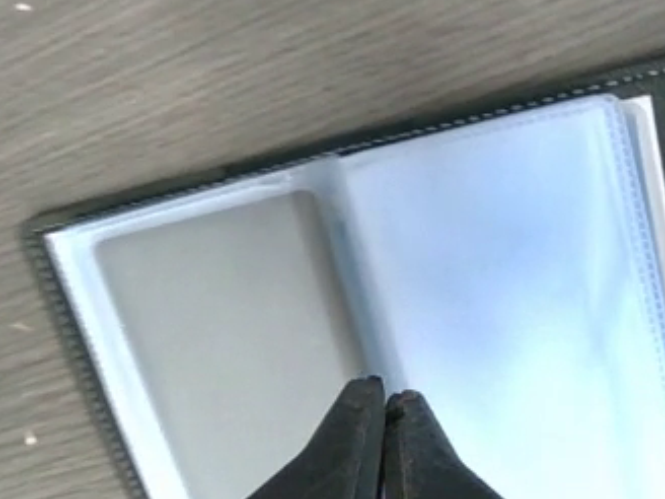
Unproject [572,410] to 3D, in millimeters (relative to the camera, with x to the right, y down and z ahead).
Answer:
(53, 36, 188)

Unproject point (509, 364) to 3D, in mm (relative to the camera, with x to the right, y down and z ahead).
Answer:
(39, 25, 190)

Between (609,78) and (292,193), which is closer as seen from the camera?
(609,78)

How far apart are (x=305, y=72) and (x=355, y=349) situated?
0.205 feet

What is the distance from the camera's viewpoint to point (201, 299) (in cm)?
21.0

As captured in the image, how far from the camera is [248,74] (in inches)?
7.59

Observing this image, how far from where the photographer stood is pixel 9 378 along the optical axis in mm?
236

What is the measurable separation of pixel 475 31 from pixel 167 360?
0.349 feet

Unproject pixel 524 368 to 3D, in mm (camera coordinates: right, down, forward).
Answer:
(42, 26, 189)

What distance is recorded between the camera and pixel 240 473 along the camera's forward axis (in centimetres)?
22.0

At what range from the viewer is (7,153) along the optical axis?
216mm

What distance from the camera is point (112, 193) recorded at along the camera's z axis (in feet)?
0.692

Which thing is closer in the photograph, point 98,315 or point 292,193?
point 292,193

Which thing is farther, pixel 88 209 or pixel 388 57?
pixel 88 209

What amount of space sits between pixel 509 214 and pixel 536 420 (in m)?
0.047

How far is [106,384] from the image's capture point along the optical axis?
0.224 m

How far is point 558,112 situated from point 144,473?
137 millimetres

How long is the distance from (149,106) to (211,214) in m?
0.027

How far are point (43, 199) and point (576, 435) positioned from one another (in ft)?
0.448

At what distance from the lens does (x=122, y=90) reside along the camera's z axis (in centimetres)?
20.2

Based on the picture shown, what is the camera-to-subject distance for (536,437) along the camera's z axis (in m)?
0.192

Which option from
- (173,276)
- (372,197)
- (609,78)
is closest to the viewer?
(609,78)

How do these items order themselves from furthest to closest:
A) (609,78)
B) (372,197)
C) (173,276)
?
1. (173,276)
2. (372,197)
3. (609,78)
